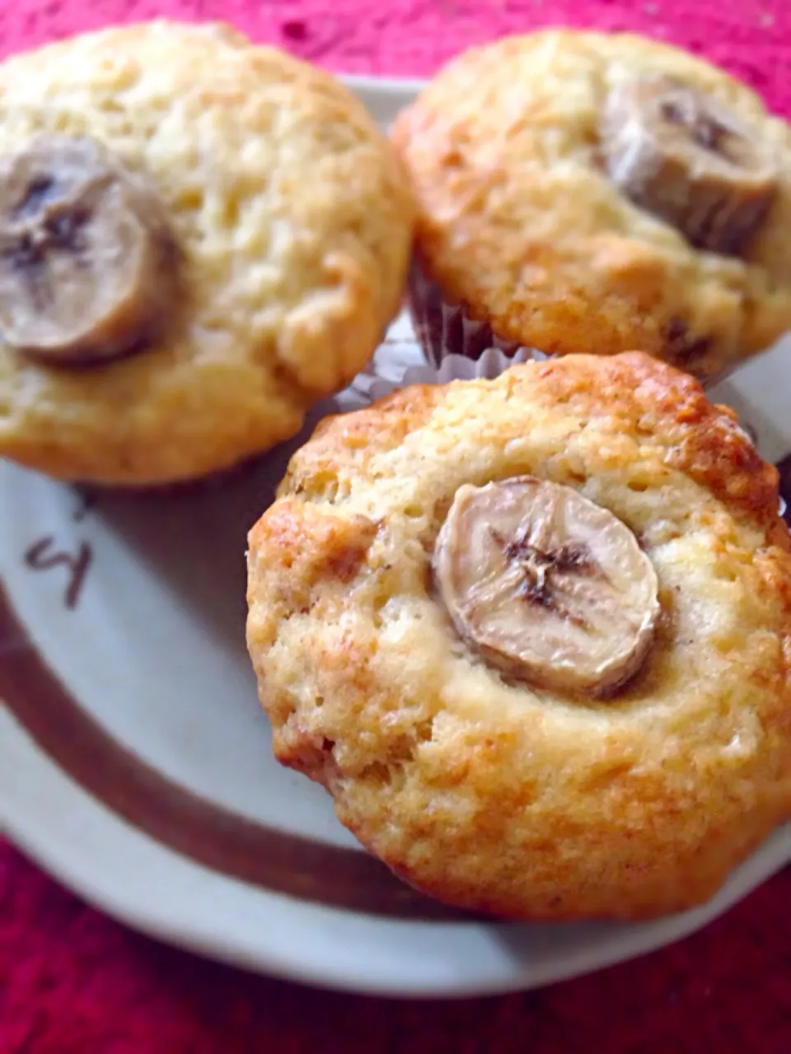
<question>Can the hand, opened 0.05 meters, get around the browned banana slice at x=547, y=584?
[a] No [b] Yes</question>
<answer>b</answer>
